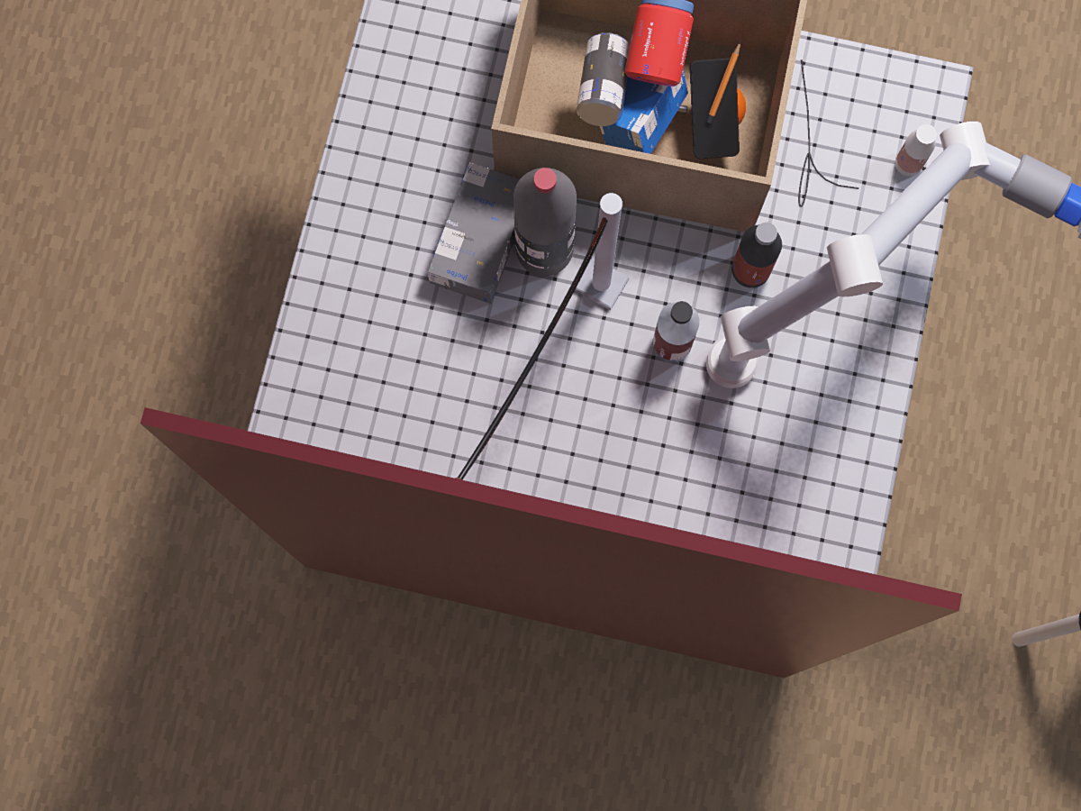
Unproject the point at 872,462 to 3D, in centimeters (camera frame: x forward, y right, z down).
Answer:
(252.4, 49.1, 8.5)

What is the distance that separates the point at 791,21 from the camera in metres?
2.530

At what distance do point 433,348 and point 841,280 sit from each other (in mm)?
699

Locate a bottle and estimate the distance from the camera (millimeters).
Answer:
(757, 255), 2445 millimeters

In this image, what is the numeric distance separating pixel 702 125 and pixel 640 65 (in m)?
0.176

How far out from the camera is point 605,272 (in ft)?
8.102

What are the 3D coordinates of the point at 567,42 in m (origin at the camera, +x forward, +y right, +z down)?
(2.660, 0.041, -0.565)

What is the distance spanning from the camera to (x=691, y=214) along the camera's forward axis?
101.35 inches

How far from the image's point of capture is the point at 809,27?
11.934 feet

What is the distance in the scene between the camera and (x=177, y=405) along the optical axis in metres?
3.465

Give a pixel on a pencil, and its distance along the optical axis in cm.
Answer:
(723, 85), 251.4 cm

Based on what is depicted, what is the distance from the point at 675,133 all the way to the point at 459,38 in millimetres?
369

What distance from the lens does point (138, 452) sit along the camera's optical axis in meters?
3.444

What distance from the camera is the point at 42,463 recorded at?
3.440 metres

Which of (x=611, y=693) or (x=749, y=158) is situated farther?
(x=611, y=693)

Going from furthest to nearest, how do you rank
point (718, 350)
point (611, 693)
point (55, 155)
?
point (55, 155) > point (611, 693) > point (718, 350)

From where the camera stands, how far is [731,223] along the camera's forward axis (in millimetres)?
2571

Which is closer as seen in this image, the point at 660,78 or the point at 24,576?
the point at 660,78

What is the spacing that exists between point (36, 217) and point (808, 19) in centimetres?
167.9
